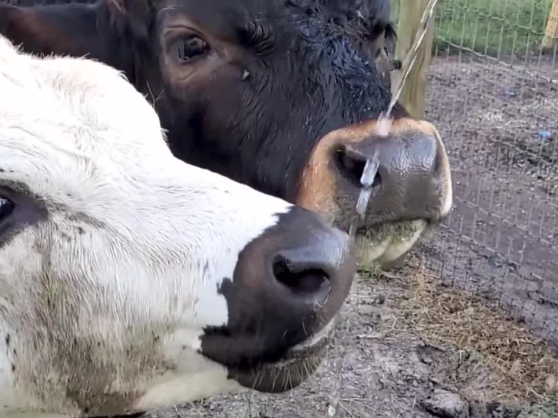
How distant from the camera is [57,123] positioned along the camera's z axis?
1.37 meters

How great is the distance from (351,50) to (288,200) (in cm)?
46

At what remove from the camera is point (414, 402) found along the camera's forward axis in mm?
3160

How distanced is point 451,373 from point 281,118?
172 centimetres

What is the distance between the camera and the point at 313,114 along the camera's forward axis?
6.91 ft

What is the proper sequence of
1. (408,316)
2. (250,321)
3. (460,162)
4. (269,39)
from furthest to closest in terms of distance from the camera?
(460,162) → (408,316) → (269,39) → (250,321)

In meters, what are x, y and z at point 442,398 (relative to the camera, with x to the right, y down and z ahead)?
(0.68, 0.79, 3.15)

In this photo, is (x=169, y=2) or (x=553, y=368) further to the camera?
(x=553, y=368)

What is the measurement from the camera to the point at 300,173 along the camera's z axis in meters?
2.11

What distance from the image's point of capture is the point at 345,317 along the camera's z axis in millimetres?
3736

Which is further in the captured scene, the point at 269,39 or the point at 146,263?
the point at 269,39

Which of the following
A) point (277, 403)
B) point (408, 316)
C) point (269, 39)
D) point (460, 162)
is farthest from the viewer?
point (460, 162)

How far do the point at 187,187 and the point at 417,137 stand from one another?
0.82m

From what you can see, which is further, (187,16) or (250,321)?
(187,16)

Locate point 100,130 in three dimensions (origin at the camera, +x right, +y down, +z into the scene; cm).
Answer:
(-33, -14, 140)

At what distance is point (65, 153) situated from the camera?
1330mm

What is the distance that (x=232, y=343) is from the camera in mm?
1299

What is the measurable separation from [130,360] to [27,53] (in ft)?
2.90

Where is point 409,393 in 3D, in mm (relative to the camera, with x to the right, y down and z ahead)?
(556, 787, 3221)

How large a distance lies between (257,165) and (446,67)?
317cm

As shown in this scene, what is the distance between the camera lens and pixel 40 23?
2265mm

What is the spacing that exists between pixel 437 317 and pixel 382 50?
1744mm

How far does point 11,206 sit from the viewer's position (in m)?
1.30
